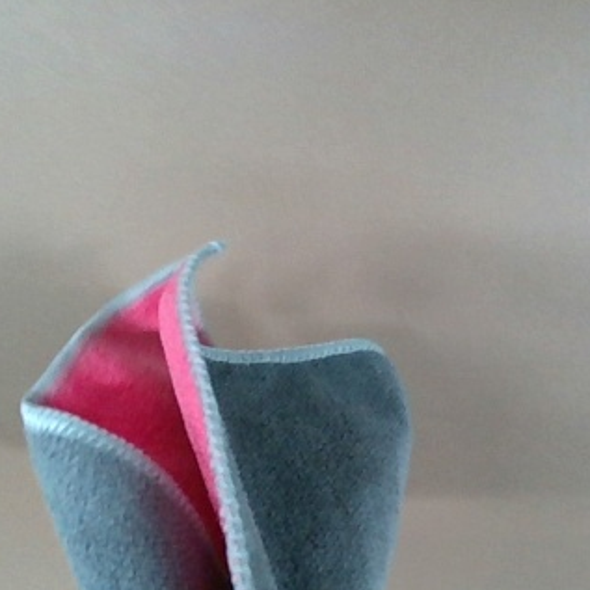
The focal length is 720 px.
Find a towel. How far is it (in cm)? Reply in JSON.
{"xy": [224, 482], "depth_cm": 16.9}
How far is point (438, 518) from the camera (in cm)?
44.5
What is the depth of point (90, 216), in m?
0.364
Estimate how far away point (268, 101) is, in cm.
35.2
